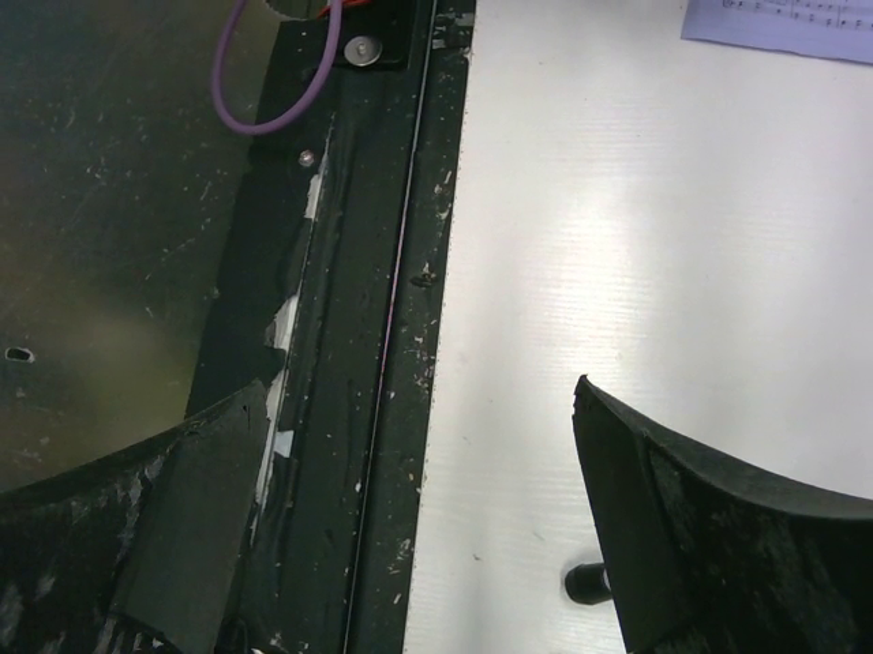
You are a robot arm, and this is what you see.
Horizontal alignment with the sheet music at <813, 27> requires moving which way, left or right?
Right
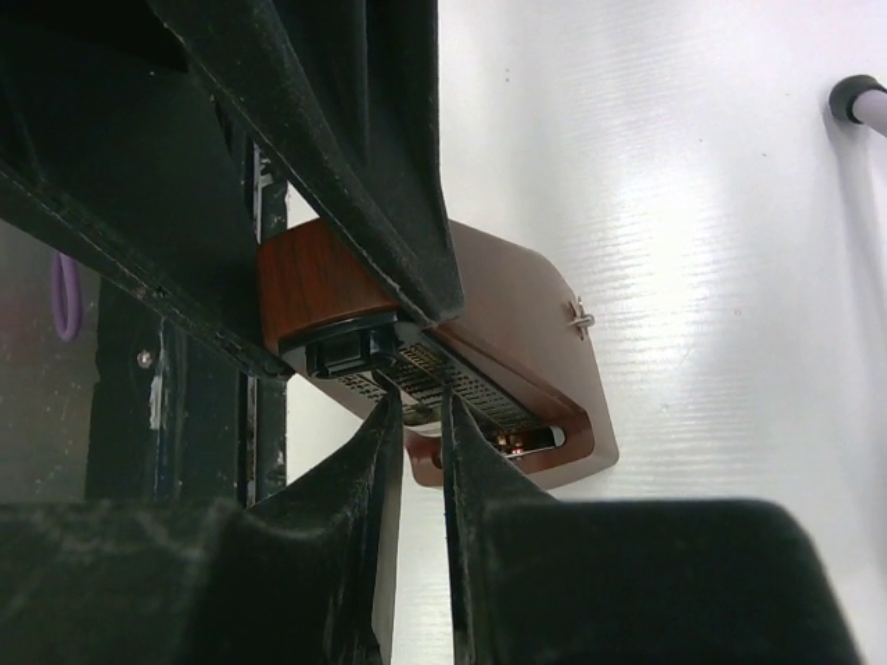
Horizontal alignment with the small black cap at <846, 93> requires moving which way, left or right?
Right
